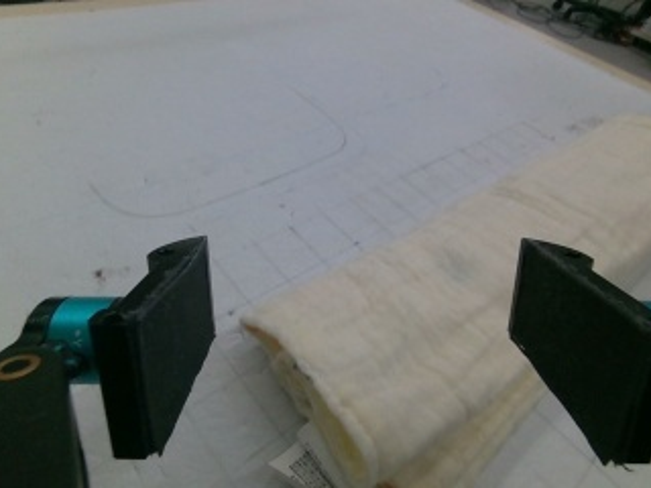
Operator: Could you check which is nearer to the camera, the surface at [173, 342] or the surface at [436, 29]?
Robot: surface at [173, 342]
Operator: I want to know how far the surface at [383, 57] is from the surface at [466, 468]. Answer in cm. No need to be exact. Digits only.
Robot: 32
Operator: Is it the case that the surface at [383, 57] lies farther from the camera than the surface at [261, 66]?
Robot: yes
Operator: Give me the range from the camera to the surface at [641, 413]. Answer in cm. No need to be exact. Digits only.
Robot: 7
